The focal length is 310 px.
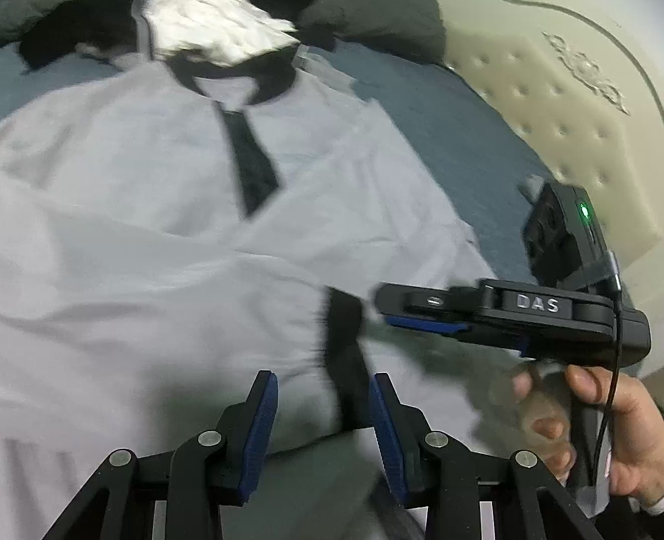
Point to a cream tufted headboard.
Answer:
[571, 106]

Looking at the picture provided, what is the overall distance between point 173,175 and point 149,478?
0.22 m

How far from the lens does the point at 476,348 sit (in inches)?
9.70

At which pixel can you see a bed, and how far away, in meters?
[461,121], 0.676 meters

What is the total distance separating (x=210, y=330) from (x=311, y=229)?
0.369 ft

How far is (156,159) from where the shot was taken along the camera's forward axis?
0.21 metres

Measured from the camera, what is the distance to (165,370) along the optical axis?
0.14m

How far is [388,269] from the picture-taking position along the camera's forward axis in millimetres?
255

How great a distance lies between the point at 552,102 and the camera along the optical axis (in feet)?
2.27

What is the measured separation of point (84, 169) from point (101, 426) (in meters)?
0.19

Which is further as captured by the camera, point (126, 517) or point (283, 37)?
point (283, 37)

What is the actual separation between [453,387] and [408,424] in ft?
0.52

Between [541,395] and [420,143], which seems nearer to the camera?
[541,395]

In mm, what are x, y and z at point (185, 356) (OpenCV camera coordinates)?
(-81, 46, 153)

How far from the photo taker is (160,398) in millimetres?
135

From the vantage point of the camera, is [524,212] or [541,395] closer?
[541,395]

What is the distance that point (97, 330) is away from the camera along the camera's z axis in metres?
0.14

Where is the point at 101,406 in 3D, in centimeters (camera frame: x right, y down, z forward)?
(-12.1, 6.9, 11.7)

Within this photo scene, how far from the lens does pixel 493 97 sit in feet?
2.86
